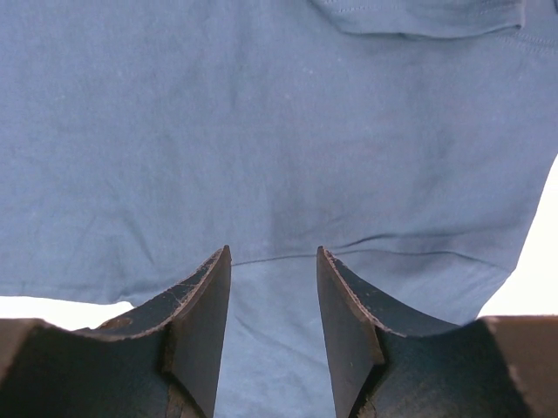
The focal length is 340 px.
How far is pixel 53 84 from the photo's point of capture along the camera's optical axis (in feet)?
0.676

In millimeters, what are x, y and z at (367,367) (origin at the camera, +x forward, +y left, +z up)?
(67, -18, -31)

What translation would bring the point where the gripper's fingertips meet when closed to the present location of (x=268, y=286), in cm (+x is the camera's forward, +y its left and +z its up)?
(7.1, 0.4, -2.9)

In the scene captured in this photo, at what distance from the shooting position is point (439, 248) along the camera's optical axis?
221 mm

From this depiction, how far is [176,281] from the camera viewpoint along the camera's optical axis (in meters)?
0.219

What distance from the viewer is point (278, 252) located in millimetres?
219

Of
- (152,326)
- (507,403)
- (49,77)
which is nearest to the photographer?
(507,403)

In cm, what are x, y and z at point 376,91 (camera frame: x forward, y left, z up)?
(21.2, -6.2, 7.4)

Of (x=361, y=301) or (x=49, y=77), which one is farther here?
(x=49, y=77)

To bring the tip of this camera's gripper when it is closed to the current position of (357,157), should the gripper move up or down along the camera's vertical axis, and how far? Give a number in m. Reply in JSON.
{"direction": "up", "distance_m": 0.054}

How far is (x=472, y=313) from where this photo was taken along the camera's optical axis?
226 millimetres

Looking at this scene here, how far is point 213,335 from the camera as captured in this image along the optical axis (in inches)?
4.21

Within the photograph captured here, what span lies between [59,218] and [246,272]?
0.401 feet

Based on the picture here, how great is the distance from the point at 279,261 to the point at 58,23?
0.198 metres

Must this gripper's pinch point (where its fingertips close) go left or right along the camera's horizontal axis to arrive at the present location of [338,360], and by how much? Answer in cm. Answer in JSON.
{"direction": "right", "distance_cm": 2.0}

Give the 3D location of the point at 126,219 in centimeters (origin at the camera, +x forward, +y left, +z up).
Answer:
(21.4, 9.5, -0.6)

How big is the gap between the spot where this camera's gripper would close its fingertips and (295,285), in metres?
0.078

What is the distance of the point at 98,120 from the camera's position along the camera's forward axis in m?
0.208

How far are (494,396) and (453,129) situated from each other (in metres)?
0.215

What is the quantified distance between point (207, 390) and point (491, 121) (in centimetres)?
22.4

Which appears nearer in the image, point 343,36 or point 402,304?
point 402,304

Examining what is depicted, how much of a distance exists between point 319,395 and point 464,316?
0.363ft

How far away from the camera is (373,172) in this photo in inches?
8.51

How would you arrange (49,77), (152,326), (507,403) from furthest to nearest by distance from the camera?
(49,77)
(152,326)
(507,403)

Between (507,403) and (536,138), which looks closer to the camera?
(507,403)

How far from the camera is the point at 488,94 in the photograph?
0.214 meters

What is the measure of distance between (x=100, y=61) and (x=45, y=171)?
0.251 ft
